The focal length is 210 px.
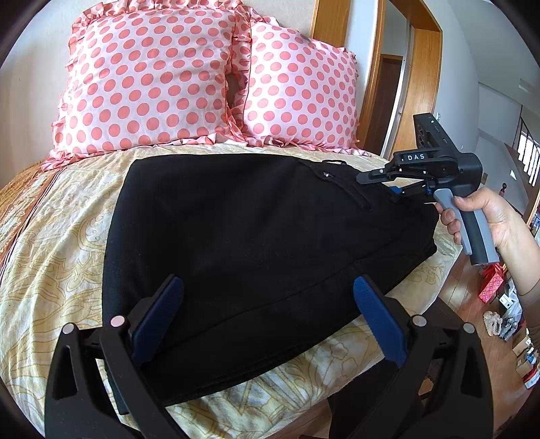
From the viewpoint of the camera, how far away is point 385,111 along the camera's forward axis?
1.723 meters

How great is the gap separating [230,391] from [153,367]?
0.129 feet

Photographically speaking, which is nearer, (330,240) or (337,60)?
(330,240)

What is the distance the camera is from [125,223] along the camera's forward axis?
0.127 meters

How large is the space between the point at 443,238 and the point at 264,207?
297 millimetres

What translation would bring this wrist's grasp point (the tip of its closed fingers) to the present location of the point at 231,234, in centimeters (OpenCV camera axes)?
(-2.8, -2.4, 2.0)

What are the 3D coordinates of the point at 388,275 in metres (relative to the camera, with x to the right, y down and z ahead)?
(0.096, 0.044, 0.142)

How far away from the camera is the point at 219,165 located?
217mm

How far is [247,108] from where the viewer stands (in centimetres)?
49.5

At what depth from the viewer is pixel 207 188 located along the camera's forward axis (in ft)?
0.604

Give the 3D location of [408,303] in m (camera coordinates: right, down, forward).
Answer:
(0.118, 0.070, 0.136)

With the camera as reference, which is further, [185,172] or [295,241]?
[185,172]

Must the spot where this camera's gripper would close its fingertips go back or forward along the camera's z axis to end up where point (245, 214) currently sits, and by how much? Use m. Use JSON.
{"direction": "forward", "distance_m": 0.041}

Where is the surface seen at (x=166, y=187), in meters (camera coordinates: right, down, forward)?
(-0.094, -0.030, 0.171)

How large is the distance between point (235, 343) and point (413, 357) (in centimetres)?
7.8

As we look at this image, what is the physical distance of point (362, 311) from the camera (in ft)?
0.318

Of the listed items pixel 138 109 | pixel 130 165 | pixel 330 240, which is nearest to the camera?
pixel 330 240

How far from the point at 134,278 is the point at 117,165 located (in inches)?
11.07

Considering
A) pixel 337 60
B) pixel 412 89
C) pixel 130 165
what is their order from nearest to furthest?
pixel 130 165
pixel 337 60
pixel 412 89

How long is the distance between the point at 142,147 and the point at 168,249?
37.5 cm

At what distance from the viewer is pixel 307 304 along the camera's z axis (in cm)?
11.2

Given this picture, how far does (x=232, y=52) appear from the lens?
0.412m

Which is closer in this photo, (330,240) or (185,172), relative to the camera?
(330,240)

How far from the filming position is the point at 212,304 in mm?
103

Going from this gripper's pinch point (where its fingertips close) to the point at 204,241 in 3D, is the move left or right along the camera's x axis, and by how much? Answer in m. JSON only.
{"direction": "left", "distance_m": 0.045}

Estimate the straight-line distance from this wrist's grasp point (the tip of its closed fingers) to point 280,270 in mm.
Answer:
8

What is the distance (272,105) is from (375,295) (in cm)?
51.5
